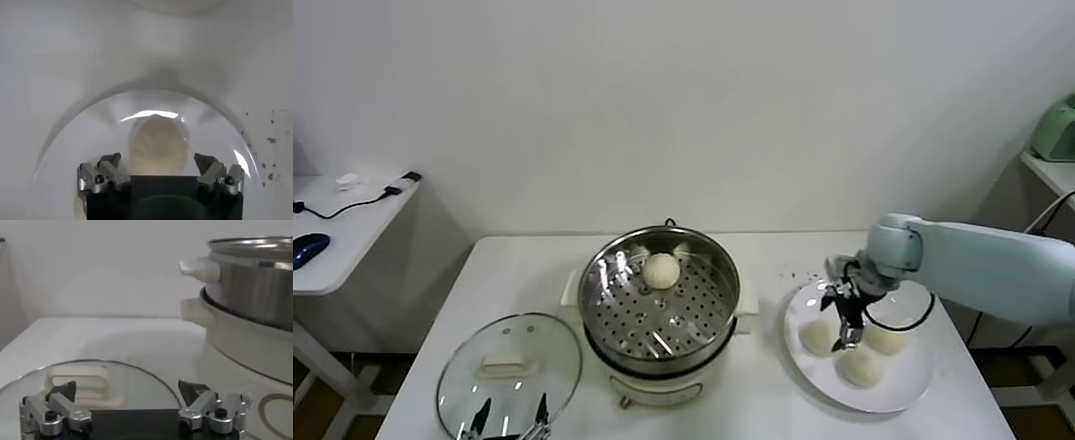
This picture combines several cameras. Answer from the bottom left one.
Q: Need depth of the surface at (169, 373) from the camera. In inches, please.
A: 18.0
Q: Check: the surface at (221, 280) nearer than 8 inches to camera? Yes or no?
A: no
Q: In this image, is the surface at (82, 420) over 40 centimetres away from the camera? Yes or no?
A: no
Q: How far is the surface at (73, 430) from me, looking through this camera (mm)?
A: 148
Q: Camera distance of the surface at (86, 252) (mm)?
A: 650
